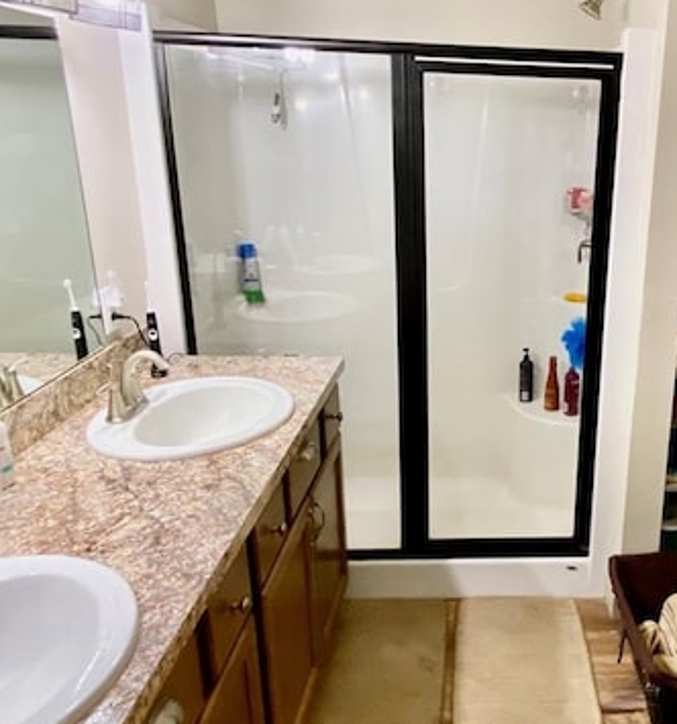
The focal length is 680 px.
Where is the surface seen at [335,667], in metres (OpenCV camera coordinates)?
(-0.02, 0.95, 2.09)

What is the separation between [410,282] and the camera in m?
2.20

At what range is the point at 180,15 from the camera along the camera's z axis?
2.03 meters

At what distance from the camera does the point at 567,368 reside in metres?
2.84

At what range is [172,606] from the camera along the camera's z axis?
0.91m

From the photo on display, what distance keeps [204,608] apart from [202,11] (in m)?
1.96

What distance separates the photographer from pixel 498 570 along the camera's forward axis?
2.42m

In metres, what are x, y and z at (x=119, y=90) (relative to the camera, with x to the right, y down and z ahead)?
(-0.62, -0.76, 1.85)

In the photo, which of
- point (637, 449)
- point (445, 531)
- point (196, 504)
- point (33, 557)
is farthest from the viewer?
point (445, 531)

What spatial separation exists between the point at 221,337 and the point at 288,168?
0.76 meters

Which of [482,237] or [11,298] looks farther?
[482,237]

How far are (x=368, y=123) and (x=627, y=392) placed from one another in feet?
4.40

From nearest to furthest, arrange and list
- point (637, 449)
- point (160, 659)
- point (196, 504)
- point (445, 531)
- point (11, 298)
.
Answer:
point (160, 659), point (196, 504), point (11, 298), point (637, 449), point (445, 531)

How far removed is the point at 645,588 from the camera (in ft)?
7.10

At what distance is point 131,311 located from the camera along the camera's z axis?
78.0 inches

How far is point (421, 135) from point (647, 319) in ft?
2.76

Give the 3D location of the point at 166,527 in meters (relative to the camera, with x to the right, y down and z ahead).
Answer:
(-0.30, 0.28, 1.12)

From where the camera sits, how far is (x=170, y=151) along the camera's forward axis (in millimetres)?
1981

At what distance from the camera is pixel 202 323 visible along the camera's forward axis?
2302mm

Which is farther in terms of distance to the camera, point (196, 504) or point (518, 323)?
point (518, 323)

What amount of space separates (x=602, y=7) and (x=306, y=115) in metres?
1.05

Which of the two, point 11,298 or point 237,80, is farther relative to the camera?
point 237,80

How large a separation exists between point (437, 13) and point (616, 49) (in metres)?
0.61
